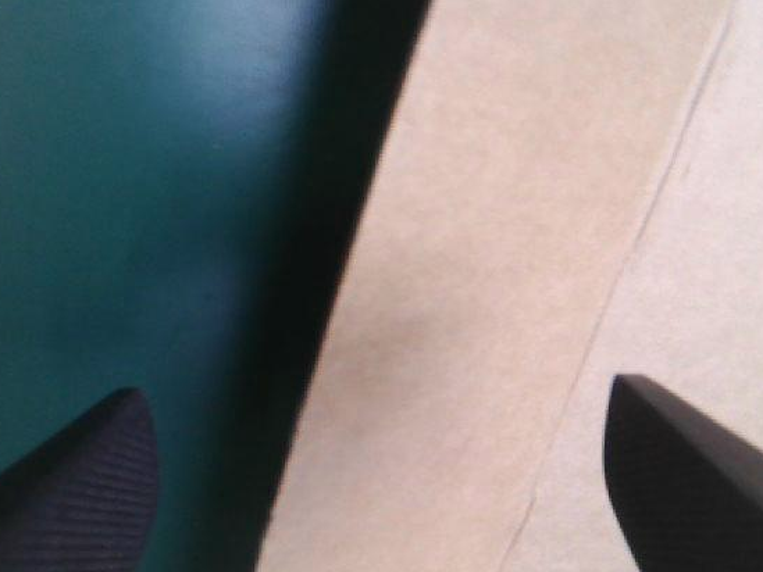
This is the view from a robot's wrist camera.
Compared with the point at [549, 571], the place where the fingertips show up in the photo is higher.
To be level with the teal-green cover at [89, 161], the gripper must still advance 3.7 cm.
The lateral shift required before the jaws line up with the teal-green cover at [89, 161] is 5.9 cm left.
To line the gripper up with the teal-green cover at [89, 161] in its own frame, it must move 3.9 cm up.
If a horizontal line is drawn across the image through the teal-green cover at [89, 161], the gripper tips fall below it.
